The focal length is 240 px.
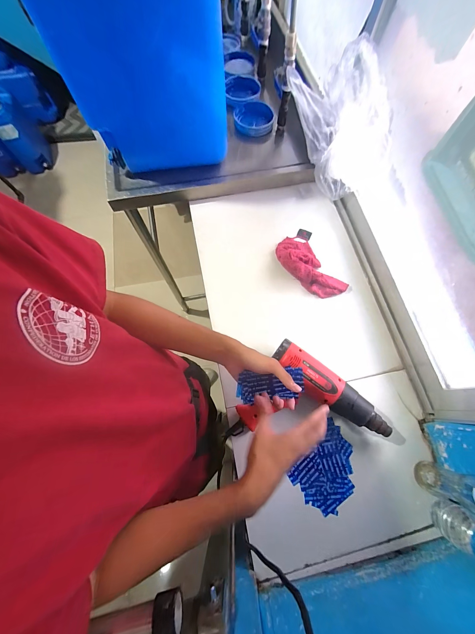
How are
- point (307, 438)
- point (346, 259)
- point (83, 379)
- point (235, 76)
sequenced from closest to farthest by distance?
point (83, 379) < point (307, 438) < point (346, 259) < point (235, 76)

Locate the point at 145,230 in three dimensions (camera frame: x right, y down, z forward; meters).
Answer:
(-0.308, -0.289, 0.829)

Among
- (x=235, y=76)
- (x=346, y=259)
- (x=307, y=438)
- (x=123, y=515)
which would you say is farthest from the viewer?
(x=235, y=76)

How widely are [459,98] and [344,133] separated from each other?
9.35 inches

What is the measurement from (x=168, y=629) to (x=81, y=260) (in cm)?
44.3

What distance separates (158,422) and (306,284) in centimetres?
47.5

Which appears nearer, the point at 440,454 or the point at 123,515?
the point at 123,515

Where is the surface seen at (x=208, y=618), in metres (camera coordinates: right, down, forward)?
(-0.036, 0.381, 0.288)

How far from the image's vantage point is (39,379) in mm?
189

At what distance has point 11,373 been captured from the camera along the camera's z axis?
173 mm

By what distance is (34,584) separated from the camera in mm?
161

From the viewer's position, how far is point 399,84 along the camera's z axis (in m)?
0.452

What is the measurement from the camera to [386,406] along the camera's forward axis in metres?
0.520

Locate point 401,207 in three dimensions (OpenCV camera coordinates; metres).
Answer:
(0.360, -0.237, 0.523)

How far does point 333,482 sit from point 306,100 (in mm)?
821

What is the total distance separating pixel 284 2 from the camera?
1.063 metres

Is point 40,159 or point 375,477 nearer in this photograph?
point 375,477

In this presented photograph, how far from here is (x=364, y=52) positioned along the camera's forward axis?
18.68 inches

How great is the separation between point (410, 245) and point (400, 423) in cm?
39.2

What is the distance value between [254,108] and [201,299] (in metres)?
0.842

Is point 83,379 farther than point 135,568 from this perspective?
No

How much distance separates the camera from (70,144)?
1939 millimetres

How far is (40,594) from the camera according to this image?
0.536ft
